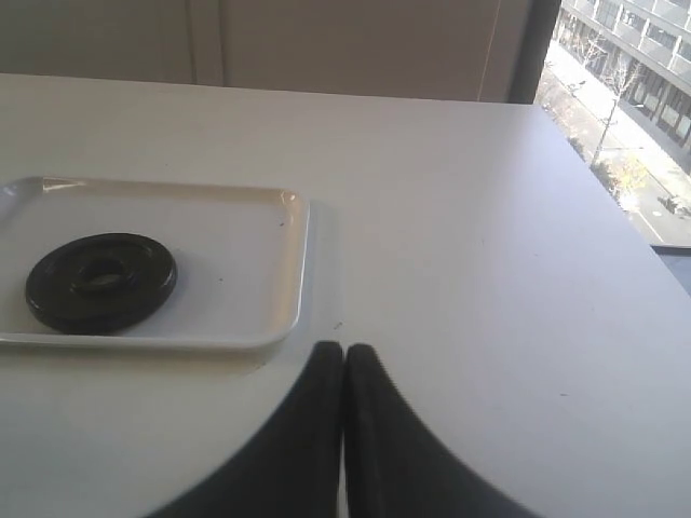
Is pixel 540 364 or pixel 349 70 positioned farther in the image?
pixel 349 70

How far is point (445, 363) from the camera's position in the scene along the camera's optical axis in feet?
1.114

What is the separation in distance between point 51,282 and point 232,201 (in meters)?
0.173

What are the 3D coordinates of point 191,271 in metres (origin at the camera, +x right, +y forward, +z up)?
(-0.116, 0.406, -0.028)

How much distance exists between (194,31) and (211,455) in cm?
67.8

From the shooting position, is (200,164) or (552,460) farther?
(200,164)

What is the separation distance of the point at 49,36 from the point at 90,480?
73.7cm

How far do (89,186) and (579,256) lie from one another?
43.9 cm

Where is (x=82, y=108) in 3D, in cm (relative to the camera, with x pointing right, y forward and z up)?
(-32.2, 66.2, 15.6)

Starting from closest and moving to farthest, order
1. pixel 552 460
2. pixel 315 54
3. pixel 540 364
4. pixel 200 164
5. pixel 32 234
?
pixel 552 460 → pixel 540 364 → pixel 32 234 → pixel 200 164 → pixel 315 54

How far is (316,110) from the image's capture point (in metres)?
0.690

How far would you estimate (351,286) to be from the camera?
0.399 meters

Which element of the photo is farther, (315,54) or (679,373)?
(315,54)

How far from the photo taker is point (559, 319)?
37.7cm

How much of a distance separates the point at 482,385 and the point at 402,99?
0.494 meters

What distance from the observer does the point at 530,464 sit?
0.284m

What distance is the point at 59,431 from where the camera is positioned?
0.291 meters

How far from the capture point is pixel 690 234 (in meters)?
1.439

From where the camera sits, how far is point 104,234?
41.1cm

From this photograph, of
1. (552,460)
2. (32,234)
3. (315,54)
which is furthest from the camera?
(315,54)

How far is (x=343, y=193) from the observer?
514 millimetres

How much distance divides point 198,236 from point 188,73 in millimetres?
475

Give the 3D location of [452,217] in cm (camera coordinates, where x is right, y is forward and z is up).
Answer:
(9.9, 48.6, 1.6)
